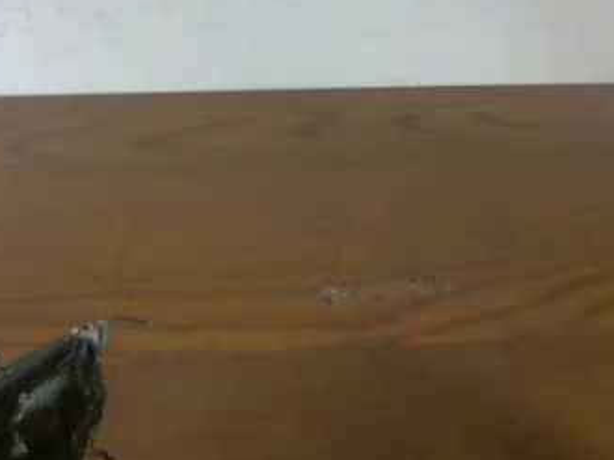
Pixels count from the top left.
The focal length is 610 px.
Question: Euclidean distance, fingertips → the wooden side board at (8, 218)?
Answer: ~42.1 cm

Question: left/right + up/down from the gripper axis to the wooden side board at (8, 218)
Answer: 26.7 cm to the left and 13.1 cm down

